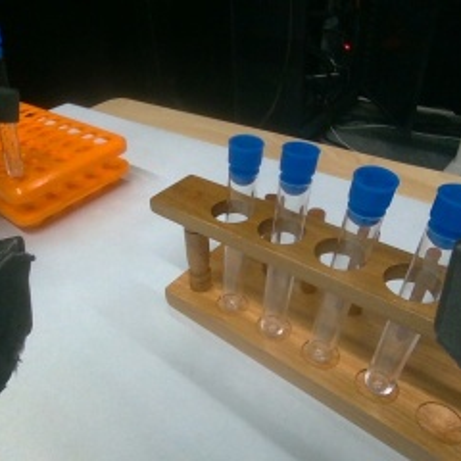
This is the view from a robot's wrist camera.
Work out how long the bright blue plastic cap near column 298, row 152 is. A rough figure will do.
1 in
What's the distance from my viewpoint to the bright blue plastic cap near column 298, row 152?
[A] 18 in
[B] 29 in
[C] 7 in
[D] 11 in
C
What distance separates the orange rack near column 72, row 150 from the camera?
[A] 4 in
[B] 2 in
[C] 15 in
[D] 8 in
C
